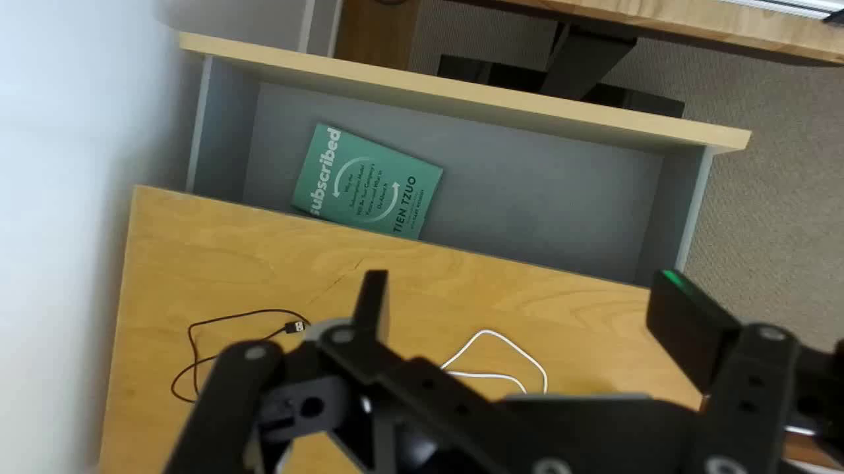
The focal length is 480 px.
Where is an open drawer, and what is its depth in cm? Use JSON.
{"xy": [461, 91], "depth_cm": 66.6}
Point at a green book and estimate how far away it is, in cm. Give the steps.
Pixel: (370, 182)
Edges: (303, 164), (429, 209)
Size in pixels = sqrt((429 - 303)^2 + (209 - 164)^2) = 134 px
Real size: about 23.6 cm
Distance = focal length * real size / size in pixels = 480 * 23.6 / 134 = 84.5 cm
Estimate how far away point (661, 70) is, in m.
1.258
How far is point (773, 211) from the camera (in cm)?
125.9
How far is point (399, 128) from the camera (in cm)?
84.9
